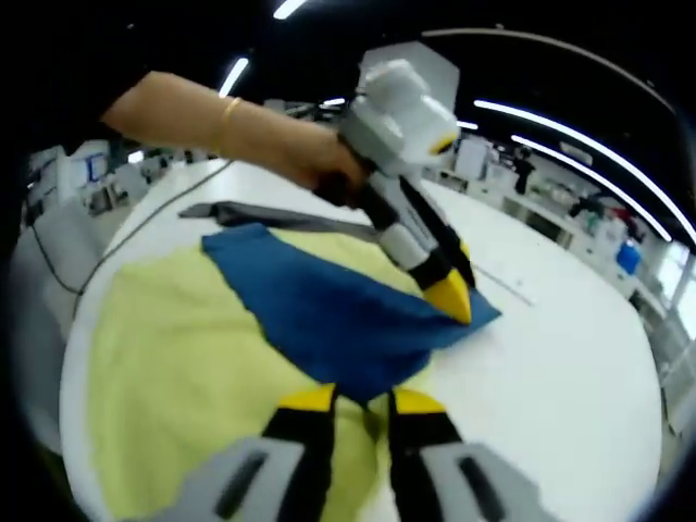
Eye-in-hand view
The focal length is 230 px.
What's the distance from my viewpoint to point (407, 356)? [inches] 6.1
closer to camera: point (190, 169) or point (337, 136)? point (337, 136)
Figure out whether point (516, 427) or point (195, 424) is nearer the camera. point (195, 424)
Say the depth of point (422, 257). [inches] 5.5
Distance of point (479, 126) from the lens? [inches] 163.9
